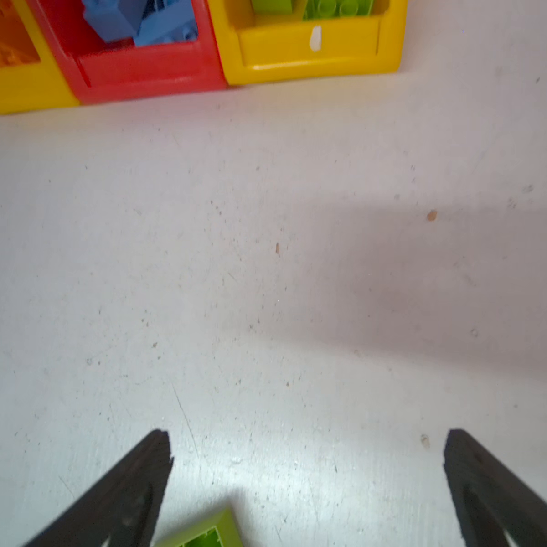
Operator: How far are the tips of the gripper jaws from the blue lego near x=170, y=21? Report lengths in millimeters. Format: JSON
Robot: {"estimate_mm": 290}
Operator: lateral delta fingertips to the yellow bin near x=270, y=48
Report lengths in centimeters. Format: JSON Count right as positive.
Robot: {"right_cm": -2.7}
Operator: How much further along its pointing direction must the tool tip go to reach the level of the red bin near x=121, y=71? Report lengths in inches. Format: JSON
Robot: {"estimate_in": 7.9}
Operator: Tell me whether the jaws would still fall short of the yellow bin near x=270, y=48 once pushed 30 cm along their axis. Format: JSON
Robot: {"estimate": false}
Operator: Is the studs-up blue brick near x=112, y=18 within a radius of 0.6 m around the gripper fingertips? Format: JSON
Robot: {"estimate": true}
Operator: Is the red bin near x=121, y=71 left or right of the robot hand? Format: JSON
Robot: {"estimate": "left"}
